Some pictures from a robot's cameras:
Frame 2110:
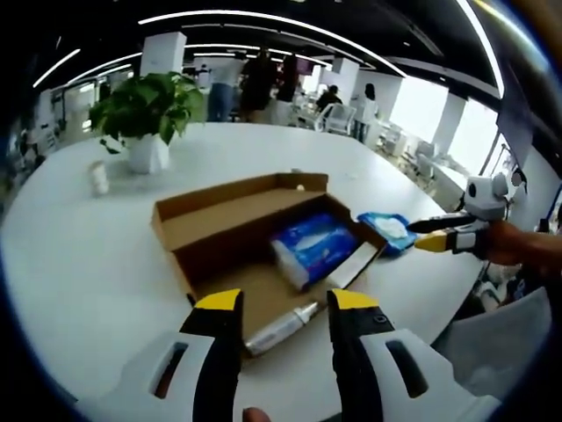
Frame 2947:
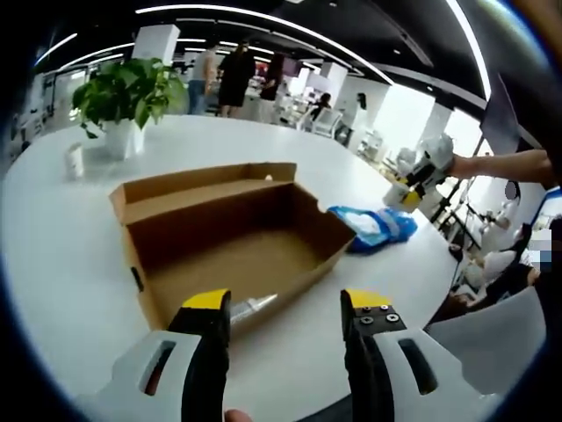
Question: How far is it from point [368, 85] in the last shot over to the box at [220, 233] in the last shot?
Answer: The straight-line distance between point [368, 85] in the last shot and the box at [220, 233] in the last shot is 665.0 centimetres.

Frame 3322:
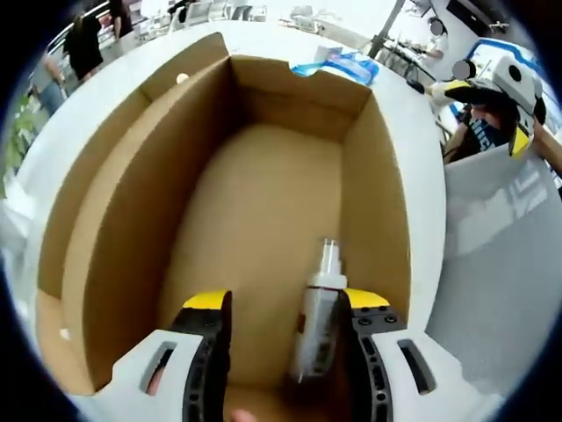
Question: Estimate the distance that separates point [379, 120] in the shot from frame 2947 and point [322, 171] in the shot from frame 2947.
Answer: Point [322, 171] in the shot from frame 2947 lies at a distance from point [379, 120] in the shot from frame 2947 of about 539.4 centimetres.

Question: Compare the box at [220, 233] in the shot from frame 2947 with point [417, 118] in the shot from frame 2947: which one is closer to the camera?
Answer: Comparing the box at [220, 233] in the shot from frame 2947 with point [417, 118] in the shot from frame 2947, the nearer to the camera is the box at [220, 233] in the shot from frame 2947.

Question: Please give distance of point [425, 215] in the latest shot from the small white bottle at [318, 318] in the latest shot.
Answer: distance from point [425, 215] in the latest shot to the small white bottle at [318, 318] in the latest shot is roughly 21.1 centimetres

